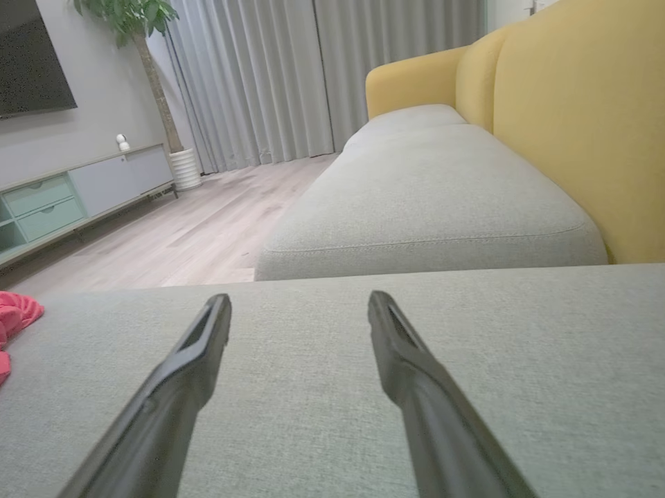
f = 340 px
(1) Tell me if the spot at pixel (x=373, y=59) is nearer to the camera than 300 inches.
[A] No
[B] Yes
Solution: [B] Yes
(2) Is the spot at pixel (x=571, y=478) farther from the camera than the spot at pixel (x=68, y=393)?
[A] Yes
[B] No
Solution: [B] No
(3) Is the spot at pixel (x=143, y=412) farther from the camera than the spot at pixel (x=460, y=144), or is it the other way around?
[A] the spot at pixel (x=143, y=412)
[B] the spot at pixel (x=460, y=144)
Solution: [B] the spot at pixel (x=460, y=144)
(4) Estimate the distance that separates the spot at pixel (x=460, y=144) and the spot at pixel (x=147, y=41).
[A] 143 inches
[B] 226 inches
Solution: [A] 143 inches
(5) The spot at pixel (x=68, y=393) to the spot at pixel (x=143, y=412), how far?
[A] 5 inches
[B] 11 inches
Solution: [B] 11 inches
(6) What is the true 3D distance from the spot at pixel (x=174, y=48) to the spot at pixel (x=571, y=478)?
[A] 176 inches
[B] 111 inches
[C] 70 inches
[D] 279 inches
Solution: [A] 176 inches
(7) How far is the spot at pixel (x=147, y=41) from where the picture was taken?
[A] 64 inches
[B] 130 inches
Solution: [B] 130 inches
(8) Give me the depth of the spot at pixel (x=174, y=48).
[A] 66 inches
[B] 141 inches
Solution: [B] 141 inches
